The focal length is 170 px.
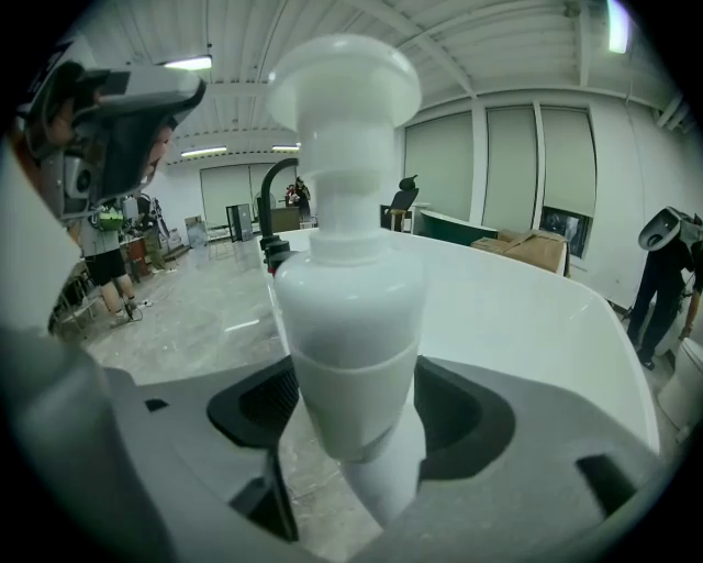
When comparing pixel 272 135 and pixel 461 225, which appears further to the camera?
pixel 272 135

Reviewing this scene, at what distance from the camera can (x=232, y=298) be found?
4.107 ft

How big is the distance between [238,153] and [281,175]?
1.75 metres

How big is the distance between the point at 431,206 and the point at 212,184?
6.57 m

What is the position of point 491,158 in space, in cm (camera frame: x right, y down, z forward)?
(223.8, -191.4, 188.0)

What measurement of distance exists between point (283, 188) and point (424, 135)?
177.53 inches

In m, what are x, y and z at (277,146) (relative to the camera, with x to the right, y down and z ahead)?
(-2.250, -3.836, 3.906)

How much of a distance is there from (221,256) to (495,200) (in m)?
4.98

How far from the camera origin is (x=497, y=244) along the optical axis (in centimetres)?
130.1

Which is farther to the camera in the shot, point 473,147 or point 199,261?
point 199,261

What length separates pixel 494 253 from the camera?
3.818ft

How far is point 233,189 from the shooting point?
4.55m

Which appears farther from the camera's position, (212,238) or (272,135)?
(212,238)

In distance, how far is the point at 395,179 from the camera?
3554 millimetres

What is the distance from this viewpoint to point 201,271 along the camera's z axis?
6.600 feet

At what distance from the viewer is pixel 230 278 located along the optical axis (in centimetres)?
168.7

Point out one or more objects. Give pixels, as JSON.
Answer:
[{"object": "white bottle", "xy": [349, 297]}]

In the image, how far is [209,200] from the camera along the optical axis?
13.856ft
